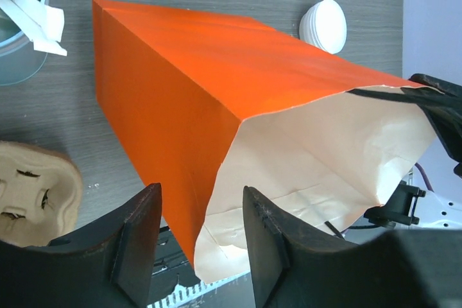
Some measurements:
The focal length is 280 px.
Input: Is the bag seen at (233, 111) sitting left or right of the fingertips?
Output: right
